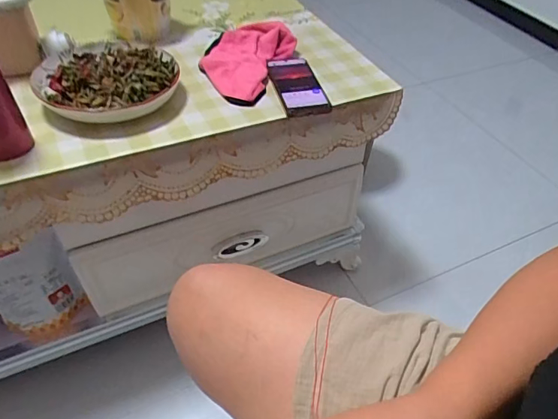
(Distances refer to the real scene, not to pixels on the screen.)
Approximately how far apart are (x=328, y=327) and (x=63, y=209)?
426 millimetres

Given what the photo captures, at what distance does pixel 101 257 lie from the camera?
2.571 feet

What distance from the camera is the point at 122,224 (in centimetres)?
76.2

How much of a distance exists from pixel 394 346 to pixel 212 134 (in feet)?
1.387

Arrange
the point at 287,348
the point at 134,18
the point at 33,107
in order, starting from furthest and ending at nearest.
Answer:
the point at 134,18 → the point at 33,107 → the point at 287,348

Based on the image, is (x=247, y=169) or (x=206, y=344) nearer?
(x=206, y=344)

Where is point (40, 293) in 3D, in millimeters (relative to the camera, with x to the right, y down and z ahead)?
(-402, 143, 792)

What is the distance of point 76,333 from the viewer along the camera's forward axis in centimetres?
86.8

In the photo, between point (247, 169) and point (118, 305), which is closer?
point (247, 169)

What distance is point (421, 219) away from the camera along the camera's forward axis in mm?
1484

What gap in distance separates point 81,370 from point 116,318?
0.154 m

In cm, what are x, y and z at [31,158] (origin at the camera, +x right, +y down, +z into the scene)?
(-33.1, -6.7, 63.9)

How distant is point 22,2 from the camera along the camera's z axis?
0.728 m

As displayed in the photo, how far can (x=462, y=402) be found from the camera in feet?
0.830

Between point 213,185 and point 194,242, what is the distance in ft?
0.497

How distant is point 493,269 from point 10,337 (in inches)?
44.36

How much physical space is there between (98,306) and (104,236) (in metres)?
0.159

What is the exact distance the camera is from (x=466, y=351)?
11.62 inches

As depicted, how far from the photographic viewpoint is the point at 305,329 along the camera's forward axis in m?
0.439

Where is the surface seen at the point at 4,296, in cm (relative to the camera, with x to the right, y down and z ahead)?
(-44.8, 14.4, 77.0)

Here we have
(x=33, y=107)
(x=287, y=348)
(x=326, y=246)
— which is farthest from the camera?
(x=326, y=246)

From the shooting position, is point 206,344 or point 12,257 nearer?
point 206,344

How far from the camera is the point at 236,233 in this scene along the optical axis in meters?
0.892
